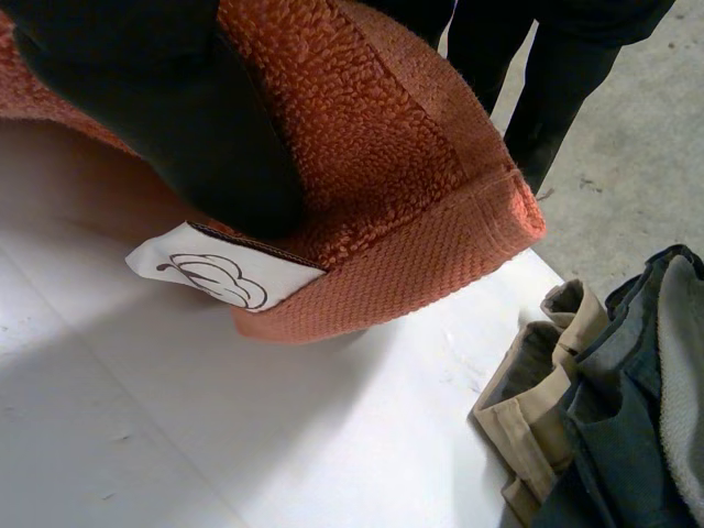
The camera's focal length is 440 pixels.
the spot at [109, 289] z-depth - 0.15 metres.
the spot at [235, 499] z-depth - 0.13 metres.
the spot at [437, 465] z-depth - 0.20 metres.
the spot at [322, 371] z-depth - 0.19 metres.
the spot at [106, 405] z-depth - 0.13 metres.
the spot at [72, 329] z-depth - 0.14 metres.
